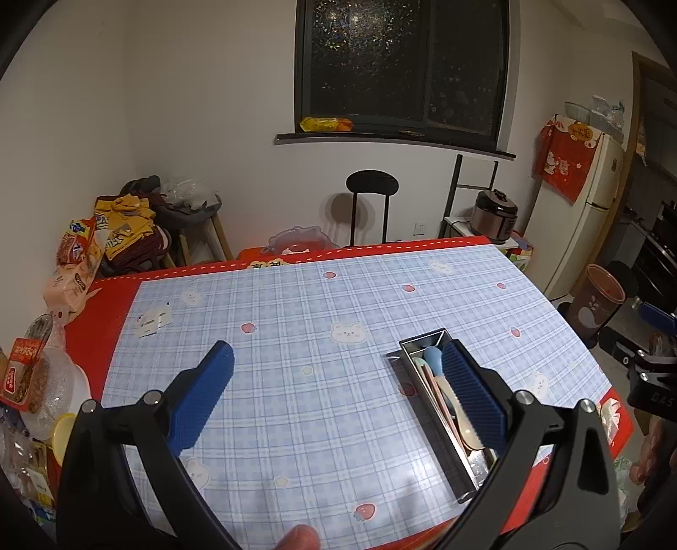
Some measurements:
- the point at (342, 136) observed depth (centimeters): 115
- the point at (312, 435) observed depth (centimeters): 32
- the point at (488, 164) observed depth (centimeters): 143
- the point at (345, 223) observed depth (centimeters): 148
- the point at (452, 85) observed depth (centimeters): 119
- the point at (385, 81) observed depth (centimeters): 112
